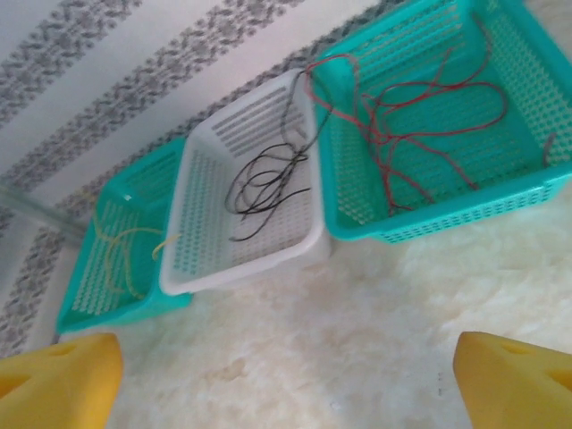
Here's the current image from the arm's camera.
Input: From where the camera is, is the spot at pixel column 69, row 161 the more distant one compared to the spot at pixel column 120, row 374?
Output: Yes.
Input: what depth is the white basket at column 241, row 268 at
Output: 42.6 centimeters.
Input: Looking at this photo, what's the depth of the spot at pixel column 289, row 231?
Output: 54.7 centimeters.
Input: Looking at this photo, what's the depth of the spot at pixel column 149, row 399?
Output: 55.0 centimeters.
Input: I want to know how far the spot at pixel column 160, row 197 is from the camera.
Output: 80.2 centimeters.
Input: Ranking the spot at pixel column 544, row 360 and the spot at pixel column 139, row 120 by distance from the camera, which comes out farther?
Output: The spot at pixel column 139, row 120.
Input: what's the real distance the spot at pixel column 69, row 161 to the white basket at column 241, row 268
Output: 60.5 centimeters.
